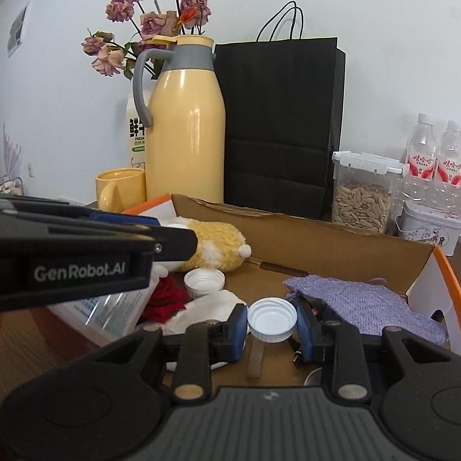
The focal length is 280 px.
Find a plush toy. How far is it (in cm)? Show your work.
Position in the image: (212, 246)
Endpoints: (205, 221), (205, 268)
Size in pixels = 268 - 221 = 47 px
Real size ~ 4.9 cm
Distance from the camera = focal length * real size / size in pixels = 280 * 4.9 / 47 = 29.2 cm
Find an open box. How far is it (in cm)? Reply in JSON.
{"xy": [347, 244], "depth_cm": 28.8}
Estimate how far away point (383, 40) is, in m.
0.407
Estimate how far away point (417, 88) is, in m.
0.424
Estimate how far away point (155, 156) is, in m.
0.397
